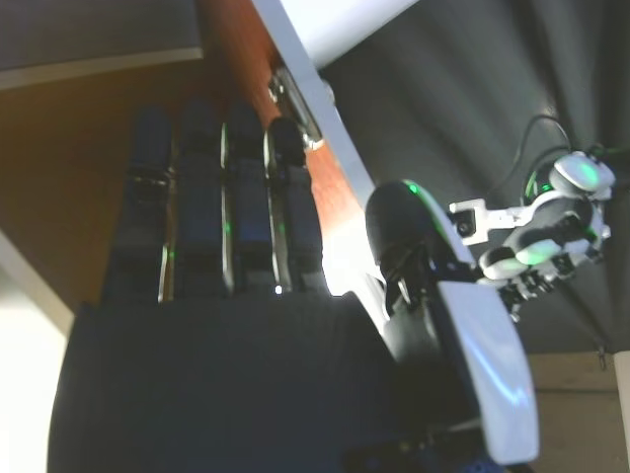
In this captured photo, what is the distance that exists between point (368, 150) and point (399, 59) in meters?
0.229

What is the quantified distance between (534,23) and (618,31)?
14.8 centimetres

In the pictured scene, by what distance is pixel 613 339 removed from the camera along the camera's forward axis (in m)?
0.773

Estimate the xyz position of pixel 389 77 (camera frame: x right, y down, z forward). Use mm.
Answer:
(182, -389, 800)

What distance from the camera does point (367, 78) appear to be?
2.705 ft

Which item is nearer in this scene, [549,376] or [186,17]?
[186,17]

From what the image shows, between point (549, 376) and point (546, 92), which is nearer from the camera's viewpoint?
point (546, 92)

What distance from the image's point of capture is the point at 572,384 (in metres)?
1.731

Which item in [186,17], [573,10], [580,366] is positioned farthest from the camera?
[580,366]

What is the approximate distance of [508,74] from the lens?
2.221ft

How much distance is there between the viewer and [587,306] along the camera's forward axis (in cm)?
77.4

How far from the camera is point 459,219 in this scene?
0.396 m

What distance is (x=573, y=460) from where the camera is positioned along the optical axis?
1.412 m

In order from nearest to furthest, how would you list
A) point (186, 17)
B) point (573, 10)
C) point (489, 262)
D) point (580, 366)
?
point (489, 262), point (186, 17), point (573, 10), point (580, 366)

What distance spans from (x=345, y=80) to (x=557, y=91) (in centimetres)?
47.7

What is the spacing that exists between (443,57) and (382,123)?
0.199m

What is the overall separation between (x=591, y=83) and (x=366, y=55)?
0.482 metres

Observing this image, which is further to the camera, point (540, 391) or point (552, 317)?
point (540, 391)

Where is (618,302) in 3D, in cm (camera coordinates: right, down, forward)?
(74.3, 15.9, 73.7)

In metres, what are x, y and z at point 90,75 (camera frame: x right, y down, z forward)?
(-0.213, -0.153, 0.304)

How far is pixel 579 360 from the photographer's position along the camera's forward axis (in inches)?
67.35

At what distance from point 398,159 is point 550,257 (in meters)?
0.707

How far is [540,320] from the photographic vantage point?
0.847 metres
